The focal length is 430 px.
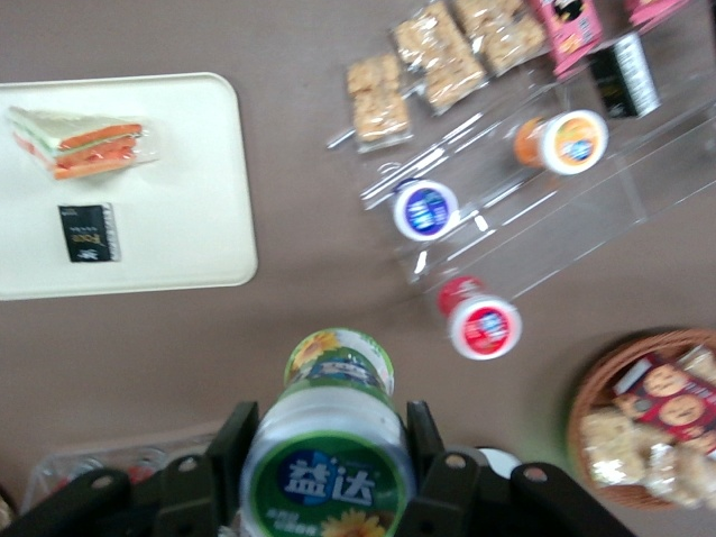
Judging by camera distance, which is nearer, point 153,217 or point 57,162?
point 57,162

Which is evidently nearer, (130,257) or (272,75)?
(272,75)

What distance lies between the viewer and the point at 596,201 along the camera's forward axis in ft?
1.871

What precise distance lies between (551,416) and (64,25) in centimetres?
83.5

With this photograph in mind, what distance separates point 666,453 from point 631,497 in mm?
99

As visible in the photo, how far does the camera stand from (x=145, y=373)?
62.6cm

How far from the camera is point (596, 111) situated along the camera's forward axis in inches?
21.10

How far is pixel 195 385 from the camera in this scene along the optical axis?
632 millimetres

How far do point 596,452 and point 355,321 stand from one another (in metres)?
0.404

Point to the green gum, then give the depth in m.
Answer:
(330,472), 0.124 m

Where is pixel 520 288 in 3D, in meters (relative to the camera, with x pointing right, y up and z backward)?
(0.227, -0.027, -0.601)

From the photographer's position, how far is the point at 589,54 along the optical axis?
42.6cm

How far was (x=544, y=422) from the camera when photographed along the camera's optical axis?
66.0 cm

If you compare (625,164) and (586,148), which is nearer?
(586,148)

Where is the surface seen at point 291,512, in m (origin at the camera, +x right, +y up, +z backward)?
(-0.020, -0.072, -0.127)

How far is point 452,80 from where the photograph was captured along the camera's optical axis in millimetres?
482

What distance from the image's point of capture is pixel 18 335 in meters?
0.607

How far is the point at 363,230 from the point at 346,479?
1.526ft
